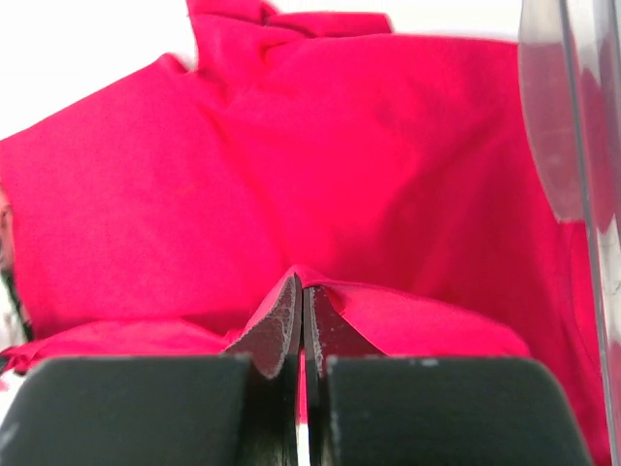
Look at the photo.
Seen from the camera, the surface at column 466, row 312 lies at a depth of 0.244m.
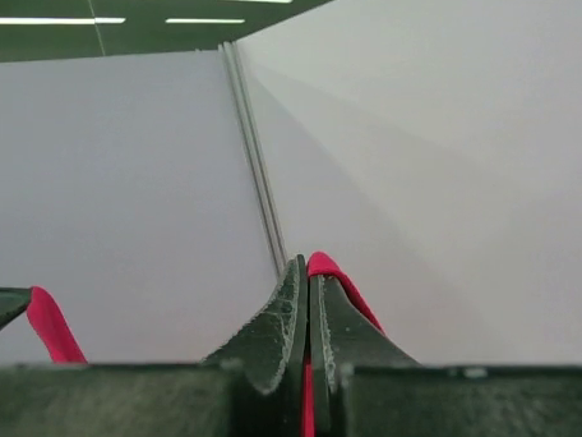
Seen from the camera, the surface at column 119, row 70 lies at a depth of 1.011m.
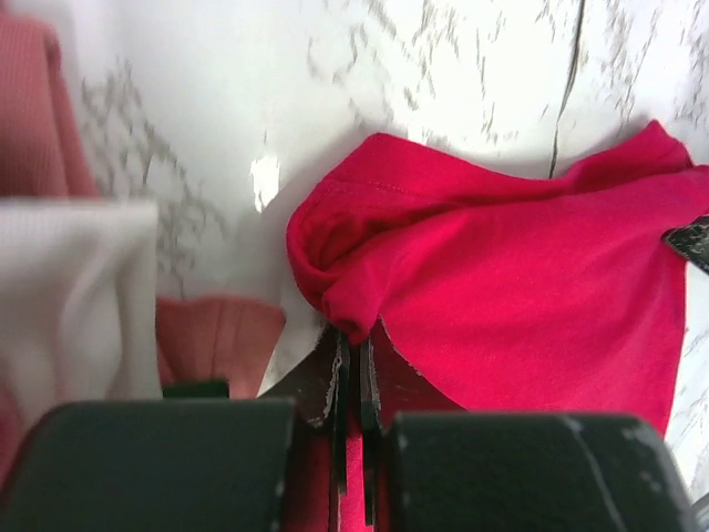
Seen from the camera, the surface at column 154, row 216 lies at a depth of 0.070m.
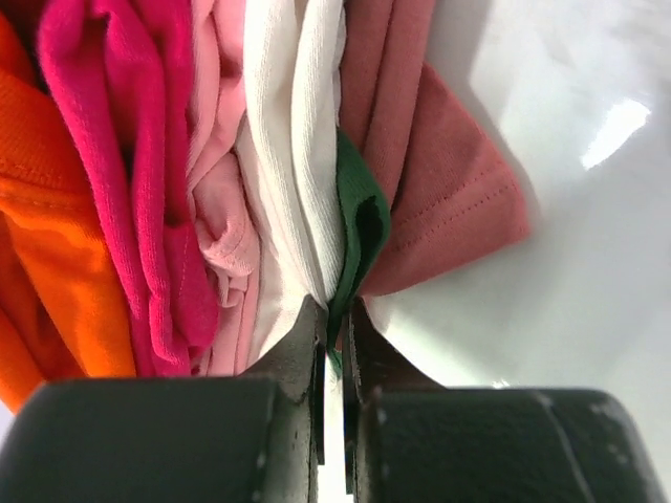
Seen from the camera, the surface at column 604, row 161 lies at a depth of 0.089m.
